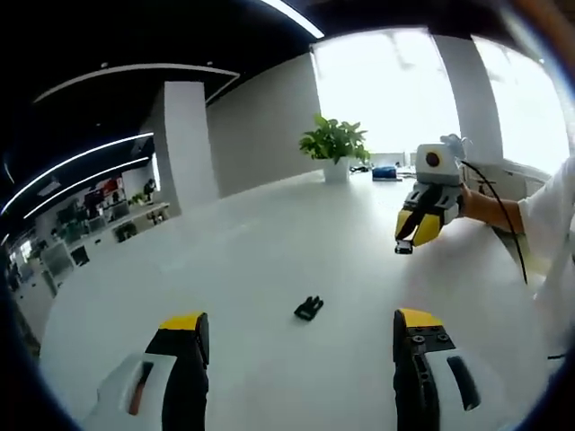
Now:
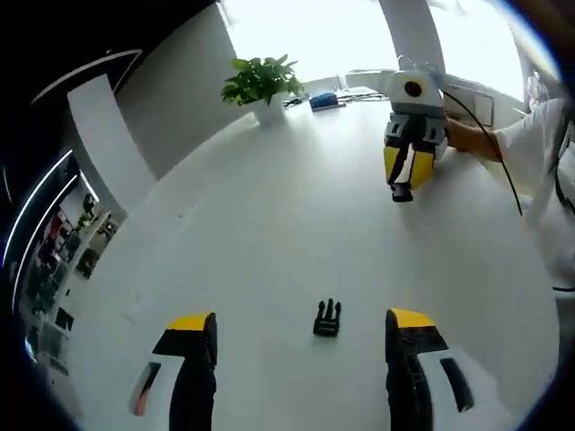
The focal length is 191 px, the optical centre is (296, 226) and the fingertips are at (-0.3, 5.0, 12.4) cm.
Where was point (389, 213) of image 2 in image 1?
[397, 262]
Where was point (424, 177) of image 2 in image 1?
[429, 237]
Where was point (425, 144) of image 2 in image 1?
[435, 208]
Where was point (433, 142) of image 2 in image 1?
[443, 207]
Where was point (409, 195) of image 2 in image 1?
[411, 250]
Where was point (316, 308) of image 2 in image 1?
[303, 300]
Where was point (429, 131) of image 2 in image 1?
[442, 198]
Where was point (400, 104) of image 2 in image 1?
[421, 174]
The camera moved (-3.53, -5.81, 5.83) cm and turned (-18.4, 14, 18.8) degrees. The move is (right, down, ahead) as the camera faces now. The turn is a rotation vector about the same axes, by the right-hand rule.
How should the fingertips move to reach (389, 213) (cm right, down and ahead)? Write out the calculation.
In image 1: (397, 262)
Lens distortion: too large to triangulate
Depth ≈ 21.3 cm
Right of the camera ≈ 11.4 cm
Down from the camera ≈ -1.6 cm
From the fingertips = (right, down, depth) - fingertips = (11.4, -1.6, 21.3) - (-0.3, 5.0, 12.4) = (11.7, -6.6, 8.9) cm
Would closing now pinch that exact spot? no
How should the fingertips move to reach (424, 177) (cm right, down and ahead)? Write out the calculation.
In image 1: (429, 237)
Lens distortion: large, but it has little effect on this depth
With the camera's turn undone = (429, 237) rotated by (18.4, -14, -18.8) degrees = (362, 143)
Shift in x = 362 - 424 = -62 px
Pixels from centre = 362 - 296 = 66 px
Depth = (focal length × move right - pixels from centre × move ahead) / shift = (191 × (-3.53) - 66 × 5.83) / (-62) = (-674.23 - 384.78) / (-62) = -1059.01 / (-62) = 17.1 cm
Right of the camera ≈ 14.2 cm
Down from the camera ≈ -5.4 cm
From the fingertips = (right, down, depth) - fingertips = (14.2, -5.4, 17.1) - (-0.3, 5.0, 12.4) = (14.5, -10.4, 4.7) cm
Would closing now pinch that exact spot? no
